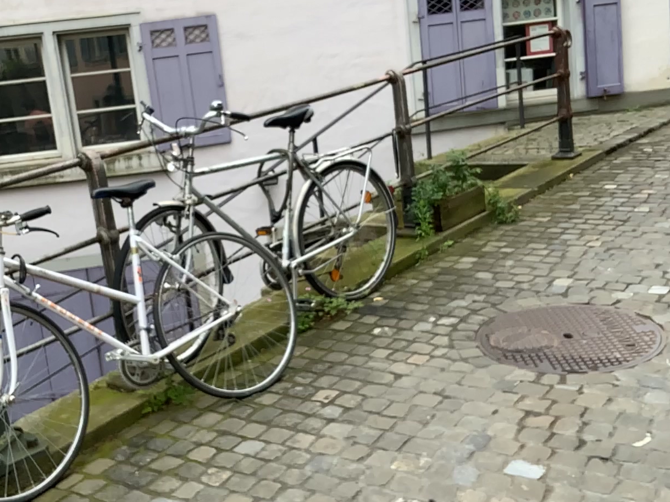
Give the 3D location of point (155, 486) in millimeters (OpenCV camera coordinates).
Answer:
(-581, 765, 2847)

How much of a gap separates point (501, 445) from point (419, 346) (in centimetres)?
89

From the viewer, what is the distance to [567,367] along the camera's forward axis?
3376 millimetres

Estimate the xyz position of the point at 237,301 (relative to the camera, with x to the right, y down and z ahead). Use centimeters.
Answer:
(-40, 21, 365)

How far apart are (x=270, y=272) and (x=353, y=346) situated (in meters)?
0.55

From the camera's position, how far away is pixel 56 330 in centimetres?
305

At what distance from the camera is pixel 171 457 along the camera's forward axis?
3.02 meters

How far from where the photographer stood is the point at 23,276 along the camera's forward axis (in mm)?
2966

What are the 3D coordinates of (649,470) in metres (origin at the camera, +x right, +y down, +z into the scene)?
(0.91, 0.63, 2.67)

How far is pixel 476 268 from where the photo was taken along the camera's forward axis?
4600 millimetres

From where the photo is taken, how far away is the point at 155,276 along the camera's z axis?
3.34 m

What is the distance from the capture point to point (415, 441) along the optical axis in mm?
2965

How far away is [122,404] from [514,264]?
7.09 ft

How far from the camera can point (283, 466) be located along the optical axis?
114 inches

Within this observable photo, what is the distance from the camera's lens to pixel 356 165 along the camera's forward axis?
4.20 m
